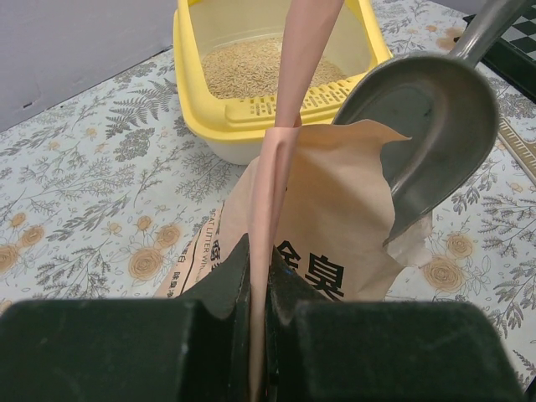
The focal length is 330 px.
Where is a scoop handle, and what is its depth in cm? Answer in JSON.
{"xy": [497, 14], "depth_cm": 14.6}
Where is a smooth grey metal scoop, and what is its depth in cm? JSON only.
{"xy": [430, 96], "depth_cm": 17.0}
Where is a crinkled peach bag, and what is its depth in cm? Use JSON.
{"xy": [315, 192], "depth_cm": 13.9}
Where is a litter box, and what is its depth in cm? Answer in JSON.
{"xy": [231, 125], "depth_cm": 36.4}
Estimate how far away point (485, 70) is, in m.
0.526
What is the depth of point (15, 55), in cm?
50.9
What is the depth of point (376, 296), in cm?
15.8
